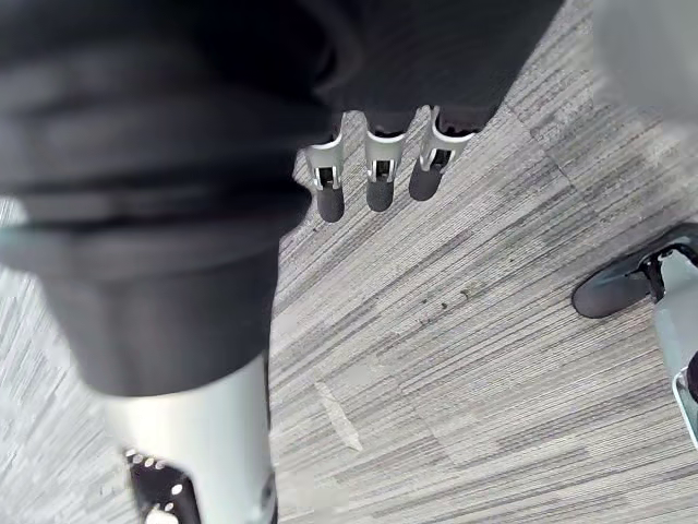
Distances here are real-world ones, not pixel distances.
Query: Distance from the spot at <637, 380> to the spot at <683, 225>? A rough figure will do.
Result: 0.24 metres
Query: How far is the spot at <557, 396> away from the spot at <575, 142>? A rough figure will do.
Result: 0.40 metres
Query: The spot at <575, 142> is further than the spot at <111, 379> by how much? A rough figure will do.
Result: 0.39 metres
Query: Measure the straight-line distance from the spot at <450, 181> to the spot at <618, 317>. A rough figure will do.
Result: 0.32 metres
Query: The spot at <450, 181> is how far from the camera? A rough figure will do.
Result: 0.52 metres
